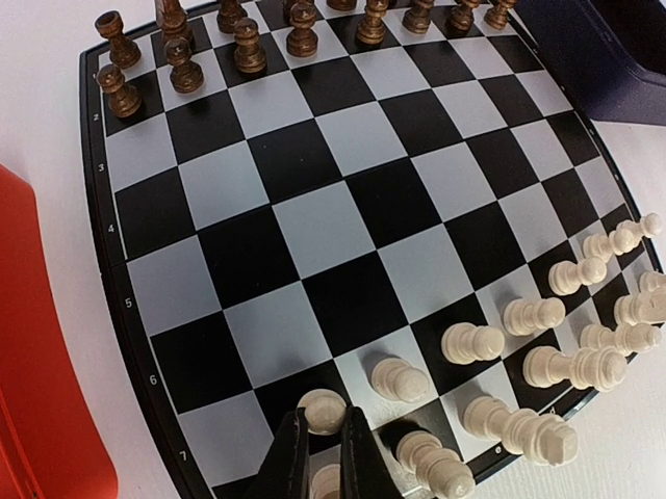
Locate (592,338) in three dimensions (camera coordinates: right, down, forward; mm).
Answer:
(124, 44, 127)

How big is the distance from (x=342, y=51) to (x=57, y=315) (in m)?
0.192

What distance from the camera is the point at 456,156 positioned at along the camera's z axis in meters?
0.151

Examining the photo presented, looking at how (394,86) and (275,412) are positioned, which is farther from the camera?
(394,86)

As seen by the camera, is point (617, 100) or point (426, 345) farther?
point (617, 100)

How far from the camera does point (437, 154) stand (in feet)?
0.493

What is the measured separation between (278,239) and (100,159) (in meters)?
0.095

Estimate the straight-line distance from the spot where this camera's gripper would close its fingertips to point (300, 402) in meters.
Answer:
0.020

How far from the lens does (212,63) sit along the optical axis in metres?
0.156

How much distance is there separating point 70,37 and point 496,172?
28.7 cm

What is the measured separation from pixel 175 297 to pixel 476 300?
0.391ft

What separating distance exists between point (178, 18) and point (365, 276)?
15.2cm

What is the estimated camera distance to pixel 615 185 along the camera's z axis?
0.159m

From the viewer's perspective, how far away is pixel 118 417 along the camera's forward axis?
12.5 cm

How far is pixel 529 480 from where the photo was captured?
128 millimetres

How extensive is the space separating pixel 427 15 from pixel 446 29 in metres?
0.021

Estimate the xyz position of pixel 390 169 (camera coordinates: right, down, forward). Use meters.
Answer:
(0.029, -0.031, 0.146)

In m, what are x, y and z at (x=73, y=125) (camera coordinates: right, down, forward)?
(-0.143, -0.068, 0.160)

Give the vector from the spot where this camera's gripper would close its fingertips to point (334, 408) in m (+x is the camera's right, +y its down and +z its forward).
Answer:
(0.004, -0.002, 0.008)

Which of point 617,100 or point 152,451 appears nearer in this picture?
point 152,451

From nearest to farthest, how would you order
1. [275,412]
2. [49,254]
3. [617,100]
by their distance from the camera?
[275,412] < [49,254] < [617,100]

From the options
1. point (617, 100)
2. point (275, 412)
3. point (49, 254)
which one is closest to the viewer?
point (275, 412)

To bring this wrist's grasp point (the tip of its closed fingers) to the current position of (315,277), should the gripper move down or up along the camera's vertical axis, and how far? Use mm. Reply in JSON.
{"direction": "up", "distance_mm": 40}

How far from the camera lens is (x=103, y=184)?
0.449 ft

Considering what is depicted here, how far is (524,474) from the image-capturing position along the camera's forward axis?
5.08 inches

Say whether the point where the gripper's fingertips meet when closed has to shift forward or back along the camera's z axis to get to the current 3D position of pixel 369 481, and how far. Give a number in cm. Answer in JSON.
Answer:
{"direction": "back", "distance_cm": 3.4}

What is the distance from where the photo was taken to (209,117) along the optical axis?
0.148 meters
